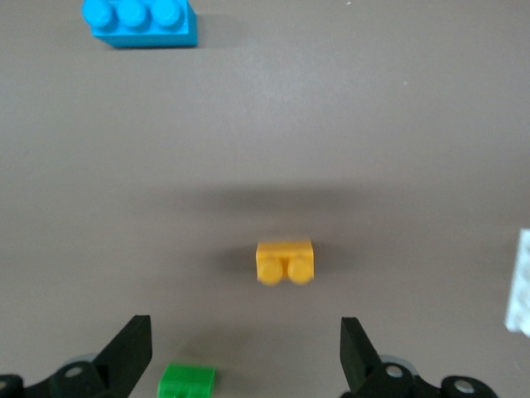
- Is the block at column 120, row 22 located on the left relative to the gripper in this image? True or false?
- true
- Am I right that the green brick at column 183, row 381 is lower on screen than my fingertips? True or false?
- true
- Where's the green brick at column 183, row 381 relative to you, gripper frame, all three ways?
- left 94 mm; down 176 mm; forward 212 mm
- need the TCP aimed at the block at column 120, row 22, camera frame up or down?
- up
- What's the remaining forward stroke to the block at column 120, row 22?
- about 156 mm
